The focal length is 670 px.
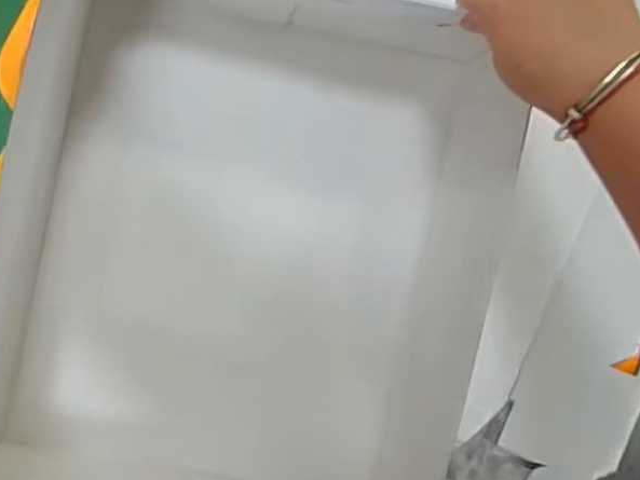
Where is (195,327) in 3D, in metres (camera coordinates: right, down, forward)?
(-0.102, 0.070, 0.523)

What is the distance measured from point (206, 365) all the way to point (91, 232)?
5.50 inches

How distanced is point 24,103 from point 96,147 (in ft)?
0.302

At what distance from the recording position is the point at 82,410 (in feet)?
1.590

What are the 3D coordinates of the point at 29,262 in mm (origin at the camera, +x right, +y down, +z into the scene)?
(-219, 17, 474)

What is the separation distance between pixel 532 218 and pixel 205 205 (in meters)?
0.267

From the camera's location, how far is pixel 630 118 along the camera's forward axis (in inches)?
13.64

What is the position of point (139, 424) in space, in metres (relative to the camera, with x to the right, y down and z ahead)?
(-0.142, 0.144, 0.501)

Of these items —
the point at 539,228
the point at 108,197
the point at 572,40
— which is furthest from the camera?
the point at 539,228

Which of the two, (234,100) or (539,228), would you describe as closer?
(234,100)

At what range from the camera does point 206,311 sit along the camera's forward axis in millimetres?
526

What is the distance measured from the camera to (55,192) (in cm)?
48.8

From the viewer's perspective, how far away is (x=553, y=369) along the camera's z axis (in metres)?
0.586

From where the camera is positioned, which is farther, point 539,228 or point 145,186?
point 539,228

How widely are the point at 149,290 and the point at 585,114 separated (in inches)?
12.72

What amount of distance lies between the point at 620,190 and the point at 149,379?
13.67 inches

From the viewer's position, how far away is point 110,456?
48.7 cm

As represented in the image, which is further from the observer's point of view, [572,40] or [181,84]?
[181,84]

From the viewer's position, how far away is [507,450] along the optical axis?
0.572 metres

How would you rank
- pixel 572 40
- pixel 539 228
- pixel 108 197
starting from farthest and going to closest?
pixel 539 228, pixel 108 197, pixel 572 40

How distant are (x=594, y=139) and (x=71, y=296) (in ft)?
1.191

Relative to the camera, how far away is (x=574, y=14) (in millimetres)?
368

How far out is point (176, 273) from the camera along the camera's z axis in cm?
51.9
